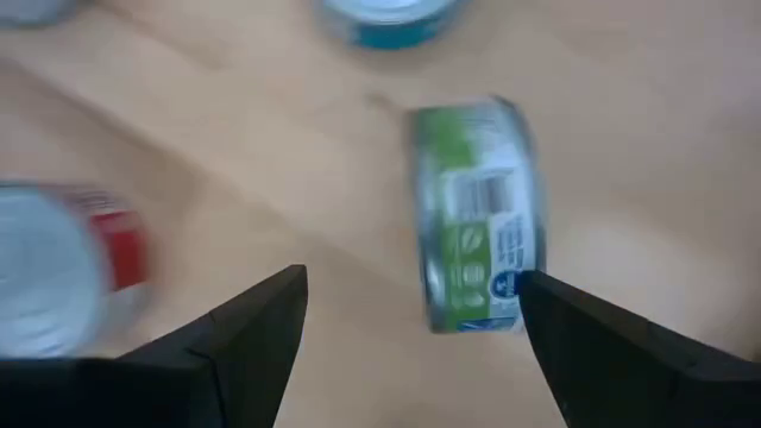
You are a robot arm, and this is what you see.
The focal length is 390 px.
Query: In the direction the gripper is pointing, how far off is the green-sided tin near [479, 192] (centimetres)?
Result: 0.8 centimeters
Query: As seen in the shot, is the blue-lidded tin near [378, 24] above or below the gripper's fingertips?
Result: above
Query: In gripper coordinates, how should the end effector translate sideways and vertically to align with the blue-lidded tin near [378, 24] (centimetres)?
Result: left by 1.2 centimeters, then up by 7.4 centimeters
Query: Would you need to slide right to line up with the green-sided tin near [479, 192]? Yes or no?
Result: yes
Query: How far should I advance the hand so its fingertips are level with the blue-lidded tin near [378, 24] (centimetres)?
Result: 7.6 centimeters
